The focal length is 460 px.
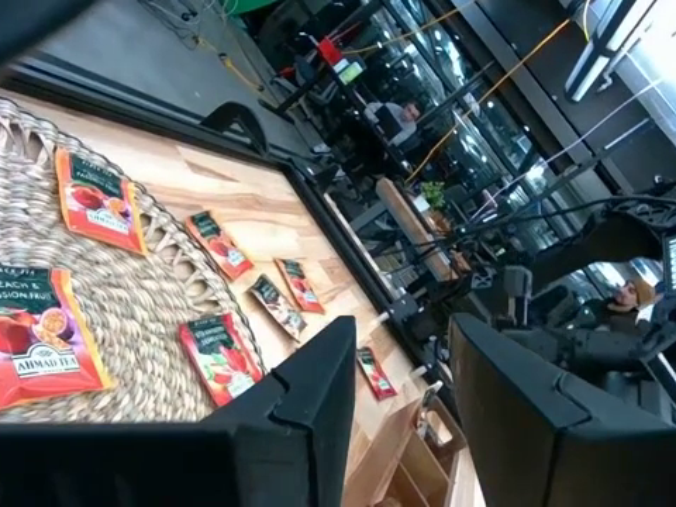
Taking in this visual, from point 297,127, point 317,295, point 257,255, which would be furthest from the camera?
point 297,127

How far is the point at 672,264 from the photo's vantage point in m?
0.46

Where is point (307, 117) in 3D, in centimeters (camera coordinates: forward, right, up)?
(387.1, -25.0, 114.3)

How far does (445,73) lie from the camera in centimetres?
358.8

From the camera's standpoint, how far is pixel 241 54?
4.19 metres

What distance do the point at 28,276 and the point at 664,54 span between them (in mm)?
4129

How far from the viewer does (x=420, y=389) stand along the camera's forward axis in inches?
27.29

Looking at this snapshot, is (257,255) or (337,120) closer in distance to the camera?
(257,255)

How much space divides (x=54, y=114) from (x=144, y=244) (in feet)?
0.45

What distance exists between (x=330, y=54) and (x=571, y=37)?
1.90m

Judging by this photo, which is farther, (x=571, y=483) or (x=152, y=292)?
(x=152, y=292)

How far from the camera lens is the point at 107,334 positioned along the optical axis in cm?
27.7

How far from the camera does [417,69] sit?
363.0 centimetres

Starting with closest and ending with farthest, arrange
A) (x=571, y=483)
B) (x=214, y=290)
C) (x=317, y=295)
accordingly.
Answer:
(x=571, y=483)
(x=214, y=290)
(x=317, y=295)

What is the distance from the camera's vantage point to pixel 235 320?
398 mm

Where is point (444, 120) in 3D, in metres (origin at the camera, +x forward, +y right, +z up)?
(3.548, 0.838, 1.046)

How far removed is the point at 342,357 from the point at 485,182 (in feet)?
11.77

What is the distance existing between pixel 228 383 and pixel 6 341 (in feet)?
0.47

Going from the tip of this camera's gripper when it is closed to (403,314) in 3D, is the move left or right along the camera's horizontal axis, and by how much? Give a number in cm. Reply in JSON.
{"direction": "right", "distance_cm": 9.7}

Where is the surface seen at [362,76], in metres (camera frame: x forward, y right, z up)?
(3.710, 0.204, 1.437)

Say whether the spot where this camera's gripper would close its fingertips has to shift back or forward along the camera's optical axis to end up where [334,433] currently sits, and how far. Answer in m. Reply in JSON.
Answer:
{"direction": "back", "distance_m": 0.035}

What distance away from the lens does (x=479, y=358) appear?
82mm

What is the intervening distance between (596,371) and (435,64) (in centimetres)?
363.0

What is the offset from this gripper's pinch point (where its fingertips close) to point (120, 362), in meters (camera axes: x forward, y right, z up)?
(0.165, -0.144, -0.044)

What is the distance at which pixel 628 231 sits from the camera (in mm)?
566

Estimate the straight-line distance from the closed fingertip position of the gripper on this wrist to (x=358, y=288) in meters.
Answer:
0.66

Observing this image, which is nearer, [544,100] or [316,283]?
[316,283]
